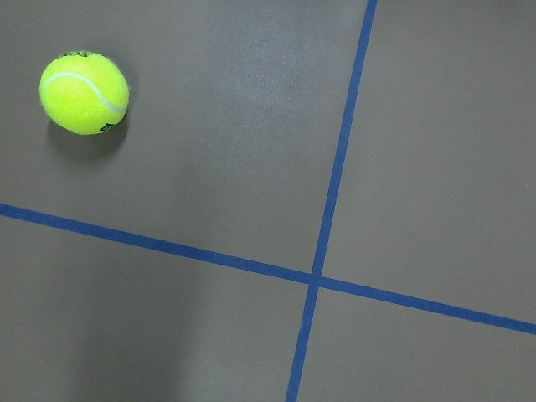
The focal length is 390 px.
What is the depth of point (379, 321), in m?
0.37
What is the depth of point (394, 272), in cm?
37.4
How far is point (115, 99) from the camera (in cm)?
31.5
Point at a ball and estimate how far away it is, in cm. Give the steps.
Location: (82, 87)
Edge pixels: (84, 51), (84, 134)
Apparent span = 134 − 51 = 83 px
Actual span ≈ 6.6 cm
Distance from the camera = focal length × actual span / apparent span = 390 × 6.6 / 83 = 31.0 cm
